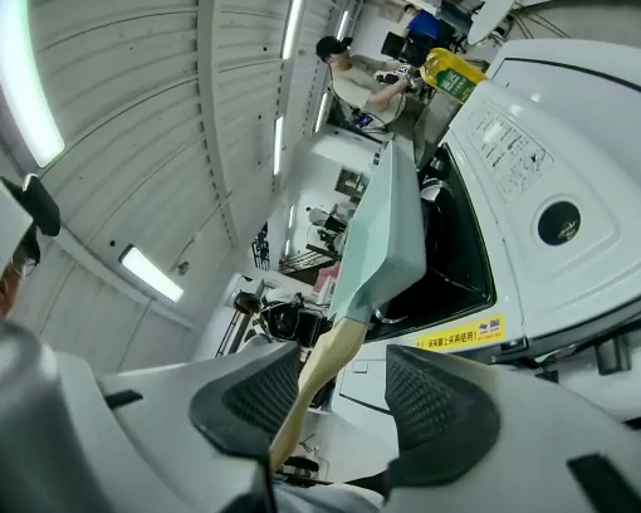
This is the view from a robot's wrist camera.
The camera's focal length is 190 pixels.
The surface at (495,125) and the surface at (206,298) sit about fourteen feet from each other.
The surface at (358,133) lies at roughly seventeen feet from the camera.
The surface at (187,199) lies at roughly eight feet from the camera.
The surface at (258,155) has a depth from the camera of twelve feet.
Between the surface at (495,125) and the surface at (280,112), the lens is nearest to the surface at (495,125).
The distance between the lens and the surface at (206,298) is twelve feet.
